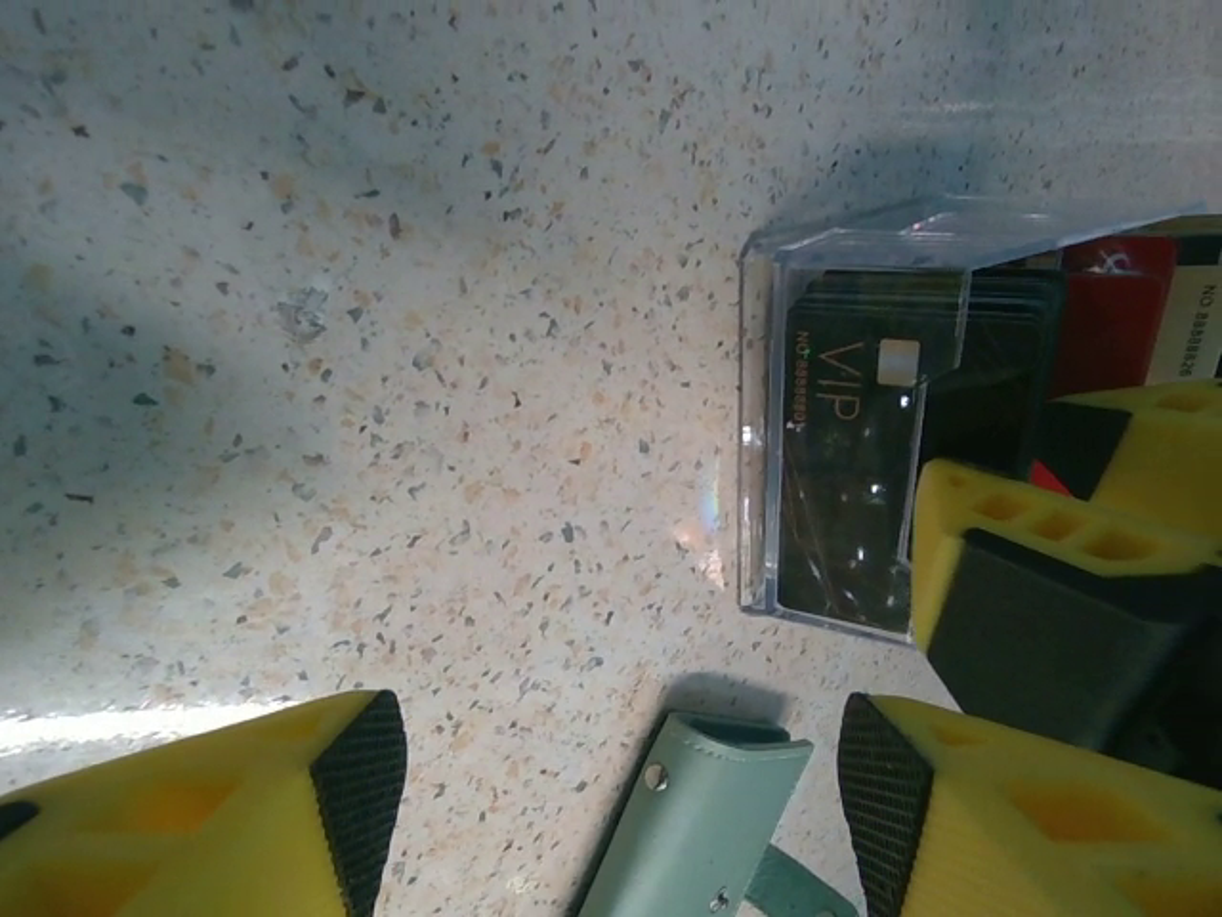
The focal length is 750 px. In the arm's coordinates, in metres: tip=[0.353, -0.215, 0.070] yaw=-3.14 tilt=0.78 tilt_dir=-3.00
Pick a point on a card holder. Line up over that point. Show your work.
Card holder: at (697, 831)
Going straight down, the gripper lands at: (391, 562)
Error right in the picture: about 0.069 m
Error up in the picture: about -0.104 m
Picture right, in the arm's axes = (cos(yaw), sin(yaw)) = (cos(-3.14), sin(-3.14)) = (-1.000, -0.002)
Picture up, in the arm's axes = (-sin(yaw), cos(yaw)) = (0.002, -1.000)
Move = error right * picture right + error up * picture up = 0.069 * (-1.000, -0.002) + (-0.104) * (0.002, -1.000) = (-0.069, 0.104) m
Goal = tip + move = (0.353, -0.215) + (-0.069, 0.104) = (0.284, -0.111) m
Length of the move = sqrt((-0.069)^2 + 0.104^2) = 0.125 m
Lined up before the move (within 0.02 m)? 0.125 >= 0.02, so no
